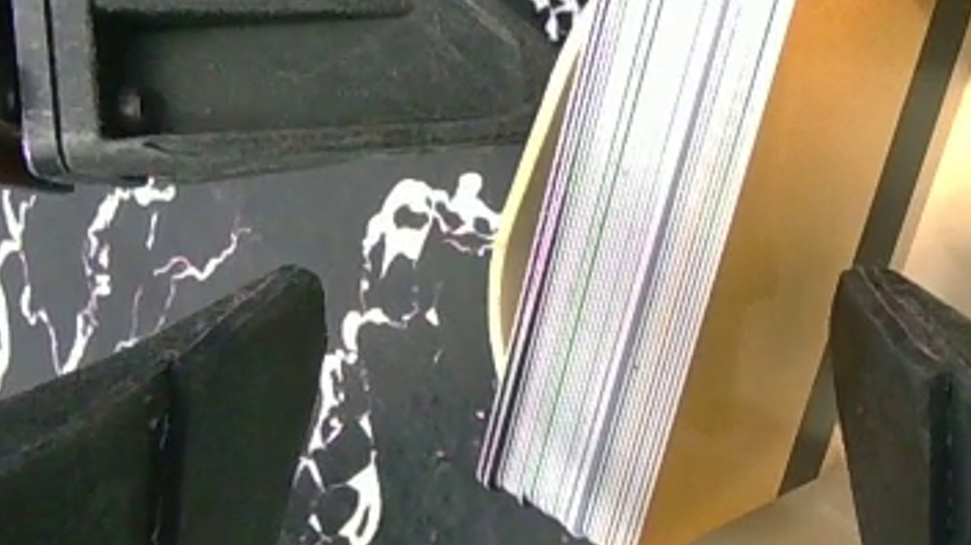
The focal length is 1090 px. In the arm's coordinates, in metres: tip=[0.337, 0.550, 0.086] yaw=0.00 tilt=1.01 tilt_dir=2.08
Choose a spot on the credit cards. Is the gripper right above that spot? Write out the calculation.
Credit cards: pixel (647, 218)
Spot straight below the gripper: (575, 283)
Gap right in the picture ≈ 0.012 m
Gap up in the picture ≈ 0.010 m
Picture right, in the arm's axes = (cos(yaw), sin(yaw)) = (cos(0.00), sin(0.00)) = (1.000, 0.000)
Picture up, in the arm's axes = (-sin(yaw), cos(yaw)) = (0.000, 1.000)
Move = gap right · picture right + gap up · picture up = 0.012 · (1.000, 0.000) + 0.010 · (0.000, 1.000) = (0.012, 0.010) m
Goal = tip + move = (0.337, 0.550) + (0.012, 0.010) = (0.349, 0.560) m
Length of the move = √(0.012² + 0.010²) = 0.016 m
Lined up (within 0.02 m)? 0.016 < 0.02, so yes
